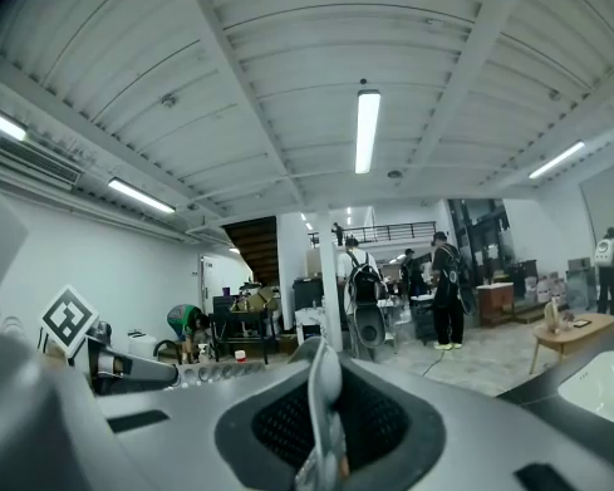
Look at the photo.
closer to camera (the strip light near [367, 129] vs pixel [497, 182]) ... the strip light near [367, 129]
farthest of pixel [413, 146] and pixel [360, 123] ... pixel [413, 146]
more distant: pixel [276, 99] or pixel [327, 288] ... pixel [327, 288]
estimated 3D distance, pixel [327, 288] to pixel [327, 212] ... 1.35 metres
